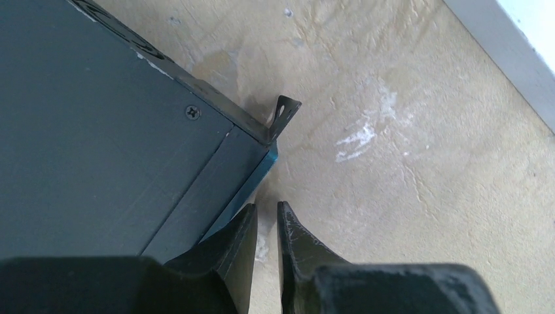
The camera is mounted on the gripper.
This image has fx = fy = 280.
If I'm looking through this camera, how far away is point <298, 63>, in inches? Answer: 5.5 in from the camera.
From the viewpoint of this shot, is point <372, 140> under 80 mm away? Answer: no
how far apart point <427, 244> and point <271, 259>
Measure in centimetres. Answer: 9.2 cm or so.
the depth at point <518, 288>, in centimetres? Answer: About 17.4 cm from the camera.
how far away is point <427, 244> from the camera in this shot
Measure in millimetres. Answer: Depth: 165 mm.
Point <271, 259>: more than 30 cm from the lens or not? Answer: no
